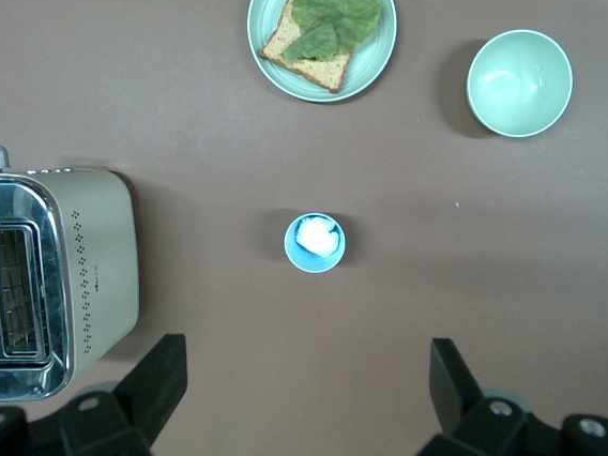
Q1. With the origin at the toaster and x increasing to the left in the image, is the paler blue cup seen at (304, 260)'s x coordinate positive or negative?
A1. negative

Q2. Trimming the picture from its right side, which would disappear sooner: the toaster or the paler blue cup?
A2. the paler blue cup

